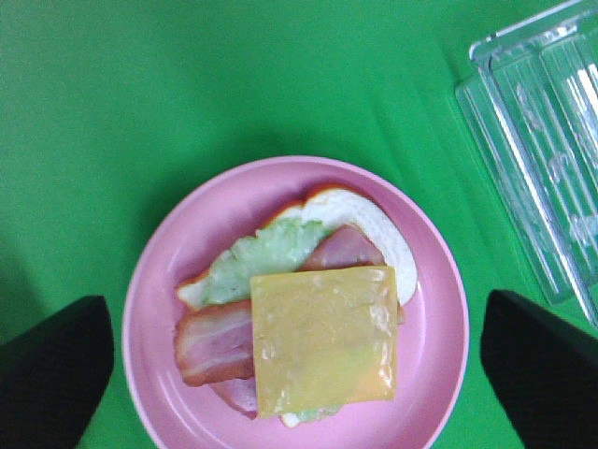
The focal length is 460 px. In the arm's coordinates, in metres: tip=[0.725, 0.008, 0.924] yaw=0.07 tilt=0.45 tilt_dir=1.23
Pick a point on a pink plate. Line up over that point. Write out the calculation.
Pink plate: at (185, 416)
Where the gripper would land: (240, 268)
Error right in the picture: about -0.029 m
Error up in the picture: about -0.087 m
Picture right, in the arm's axes = (cos(yaw), sin(yaw)) = (cos(0.07), sin(0.07)) = (0.998, 0.070)
Picture up, in the arm's axes = (-sin(yaw), cos(yaw)) = (-0.070, 0.998)
Move = error right * picture right + error up * picture up = -0.029 * (0.998, 0.070) + (-0.087) * (-0.070, 0.998) = (-0.023, -0.089) m
New position = tip + move = (0.725, 0.008) + (-0.023, -0.089) = (0.702, -0.081) m
Length of the move = sqrt((-0.023)^2 + (-0.089)^2) = 0.092 m
Lined up before the move (within 0.02 m)? 0.092 >= 0.02, so no
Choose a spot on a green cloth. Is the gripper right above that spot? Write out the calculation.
Green cloth: at (134, 100)
Where the gripper would land: (240, 268)
Error right in the picture: about -0.067 m
Error up in the picture: about 0.103 m
Picture right, in the arm's axes = (cos(yaw), sin(yaw)) = (cos(0.07), sin(0.07)) = (0.998, 0.070)
Picture up, in the arm's axes = (-sin(yaw), cos(yaw)) = (-0.070, 0.998)
Move = error right * picture right + error up * picture up = -0.067 * (0.998, 0.070) + 0.103 * (-0.070, 0.998) = (-0.074, 0.098) m
New position = tip + move = (0.725, 0.008) + (-0.074, 0.098) = (0.651, 0.106) m
Length of the move = sqrt((-0.074)^2 + 0.098^2) = 0.123 m
Lined up (within 0.02 m)? 0.123 >= 0.02, so no
